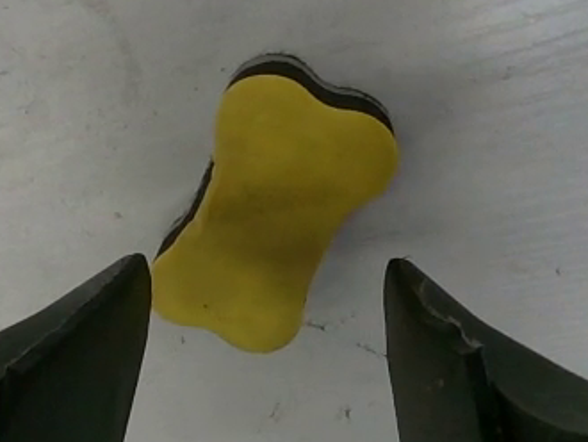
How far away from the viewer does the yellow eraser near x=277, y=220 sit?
6.3 in

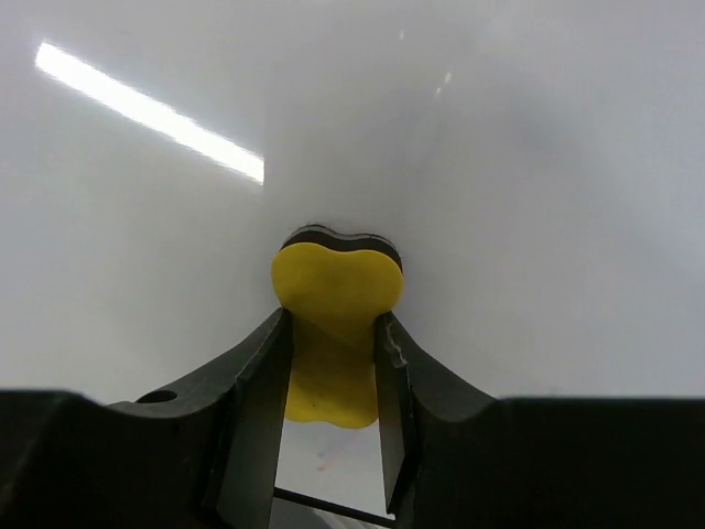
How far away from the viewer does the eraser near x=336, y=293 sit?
5.2 in

